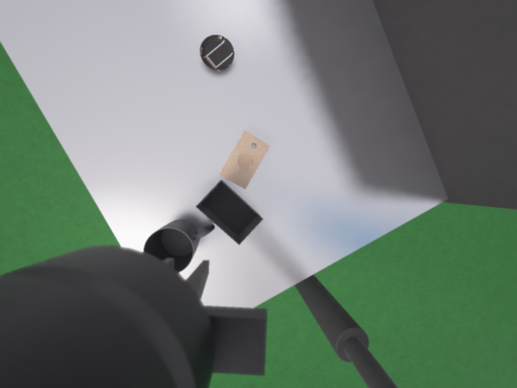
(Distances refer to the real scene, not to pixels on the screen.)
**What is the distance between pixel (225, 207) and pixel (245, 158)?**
About 11.8 centimeters

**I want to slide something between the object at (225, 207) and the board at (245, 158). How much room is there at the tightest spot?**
About 0.7 centimeters

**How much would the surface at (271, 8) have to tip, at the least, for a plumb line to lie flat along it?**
About 90 deg

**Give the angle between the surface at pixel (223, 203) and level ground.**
About 0 deg

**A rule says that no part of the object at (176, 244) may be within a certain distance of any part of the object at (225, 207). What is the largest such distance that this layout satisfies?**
About 0.6 centimeters

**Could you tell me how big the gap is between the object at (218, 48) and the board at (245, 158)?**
About 13.4 centimeters

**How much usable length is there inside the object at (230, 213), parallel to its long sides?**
About 11.2 centimeters

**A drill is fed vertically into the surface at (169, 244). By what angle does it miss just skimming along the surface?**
About 89 deg

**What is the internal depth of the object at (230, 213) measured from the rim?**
About 6.5 centimeters

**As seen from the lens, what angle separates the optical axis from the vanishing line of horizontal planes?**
About 82 deg

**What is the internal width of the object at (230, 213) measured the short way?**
About 6.8 centimeters

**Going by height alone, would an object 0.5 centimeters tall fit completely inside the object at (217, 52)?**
Yep

